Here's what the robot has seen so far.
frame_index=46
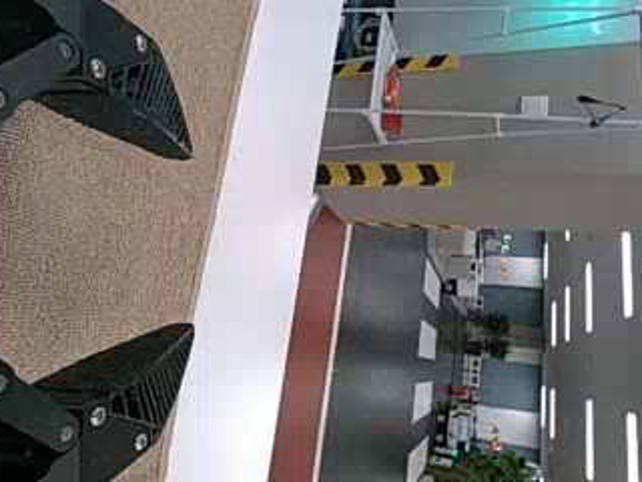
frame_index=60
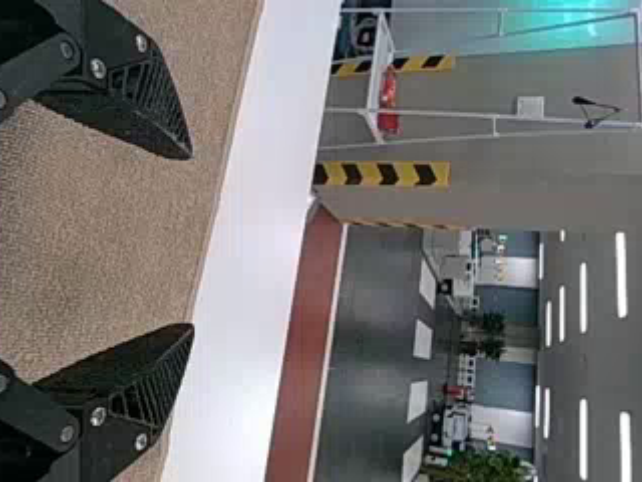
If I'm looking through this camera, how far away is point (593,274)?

23.3 feet

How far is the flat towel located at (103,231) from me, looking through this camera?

0.9 feet

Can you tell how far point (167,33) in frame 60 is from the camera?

1.0 feet

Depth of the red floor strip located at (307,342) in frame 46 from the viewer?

8.9 feet

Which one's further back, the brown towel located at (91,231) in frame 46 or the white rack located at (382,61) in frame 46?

the white rack

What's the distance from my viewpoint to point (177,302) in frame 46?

1.0 feet

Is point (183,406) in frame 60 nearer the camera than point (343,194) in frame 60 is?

yes

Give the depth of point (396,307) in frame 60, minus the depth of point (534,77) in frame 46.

10.1 feet

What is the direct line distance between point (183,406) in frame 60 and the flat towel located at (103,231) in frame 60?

0.5 feet

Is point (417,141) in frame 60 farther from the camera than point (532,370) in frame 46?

no

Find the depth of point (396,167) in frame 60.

7.1 feet

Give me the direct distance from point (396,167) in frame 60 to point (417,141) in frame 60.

0.6 feet

